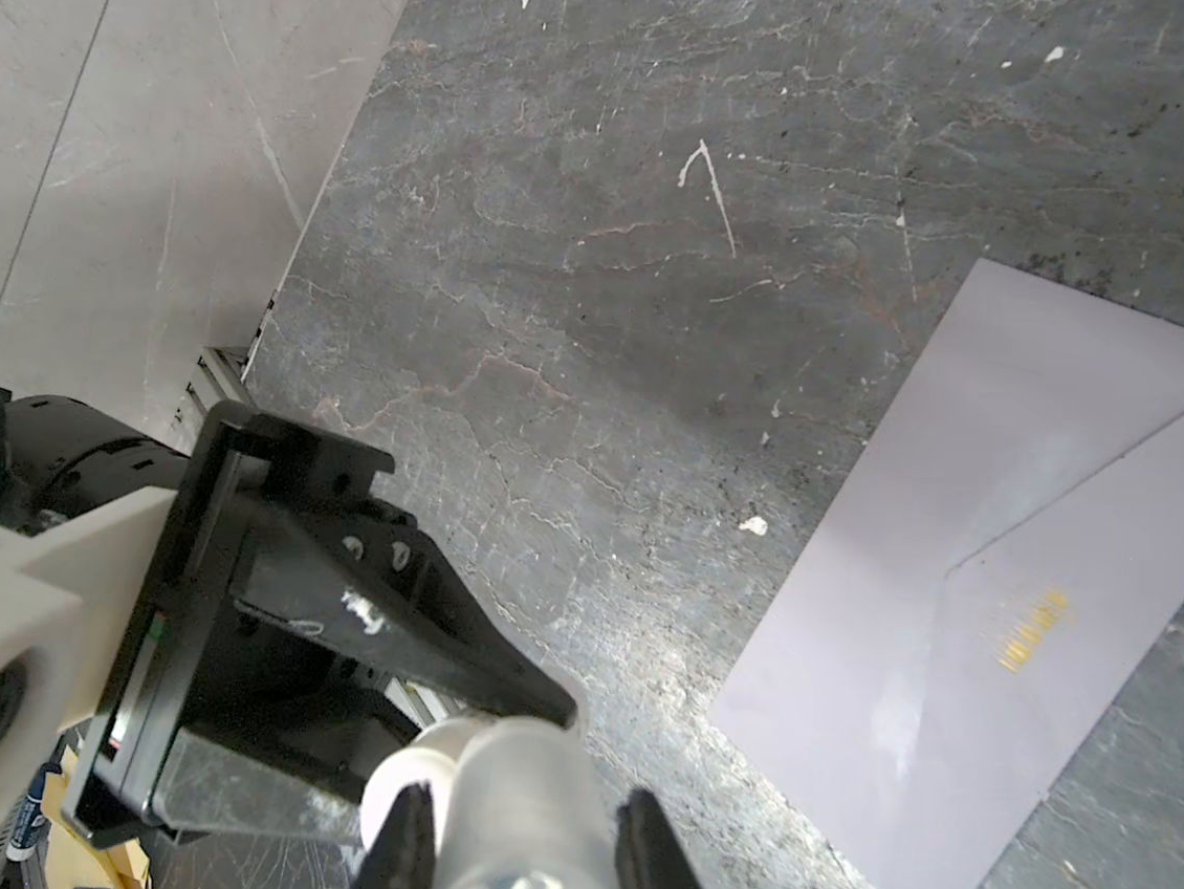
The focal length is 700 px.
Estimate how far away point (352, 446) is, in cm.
19.1
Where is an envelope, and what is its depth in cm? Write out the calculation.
Position in the image: (1082, 440)
Endpoints: (809, 819), (1160, 320)
Size in the image = sqrt((1160 - 809)^2 + (819 - 320)^2) = 610 px
True size: about 21.9 cm
Depth = focal length * true size / size in the image = 700 * 21.9 / 610 = 25.1 cm
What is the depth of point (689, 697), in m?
0.33
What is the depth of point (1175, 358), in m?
0.24
